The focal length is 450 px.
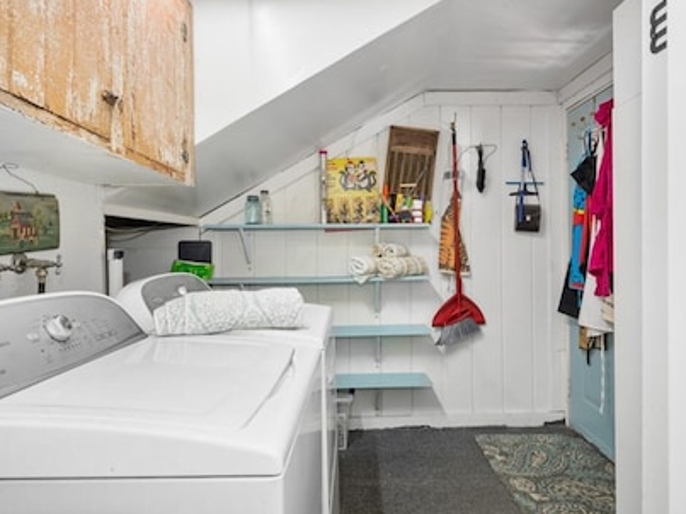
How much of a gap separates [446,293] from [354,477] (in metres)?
1.30

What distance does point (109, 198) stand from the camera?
1.85 meters

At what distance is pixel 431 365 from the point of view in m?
3.11

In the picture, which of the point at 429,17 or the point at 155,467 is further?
the point at 429,17

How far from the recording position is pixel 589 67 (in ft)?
8.28

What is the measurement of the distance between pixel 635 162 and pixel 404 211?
57.7 inches

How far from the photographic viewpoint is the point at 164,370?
3.02 feet

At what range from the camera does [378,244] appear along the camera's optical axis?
291 cm

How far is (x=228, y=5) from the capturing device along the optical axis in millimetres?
1742

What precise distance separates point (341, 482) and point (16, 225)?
1.88 m

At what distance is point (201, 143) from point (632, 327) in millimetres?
1805

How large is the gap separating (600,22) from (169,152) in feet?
6.72

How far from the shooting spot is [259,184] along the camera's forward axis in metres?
3.01

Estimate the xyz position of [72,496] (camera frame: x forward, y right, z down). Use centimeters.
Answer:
(63, -35, 31)

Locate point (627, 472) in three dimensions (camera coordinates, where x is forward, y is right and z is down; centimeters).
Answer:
(171, 110, 83)

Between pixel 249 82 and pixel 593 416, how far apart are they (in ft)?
8.88

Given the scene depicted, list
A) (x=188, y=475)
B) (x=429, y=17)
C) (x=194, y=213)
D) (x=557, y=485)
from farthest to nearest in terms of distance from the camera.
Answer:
(x=194, y=213)
(x=557, y=485)
(x=429, y=17)
(x=188, y=475)

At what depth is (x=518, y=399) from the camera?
3.09 metres

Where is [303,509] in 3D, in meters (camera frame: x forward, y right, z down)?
(0.81, -0.07, 0.44)

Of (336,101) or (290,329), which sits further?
(336,101)

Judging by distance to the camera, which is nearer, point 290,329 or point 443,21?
point 290,329

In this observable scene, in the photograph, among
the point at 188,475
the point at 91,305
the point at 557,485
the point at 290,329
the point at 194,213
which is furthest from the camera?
the point at 194,213

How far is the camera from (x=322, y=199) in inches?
115
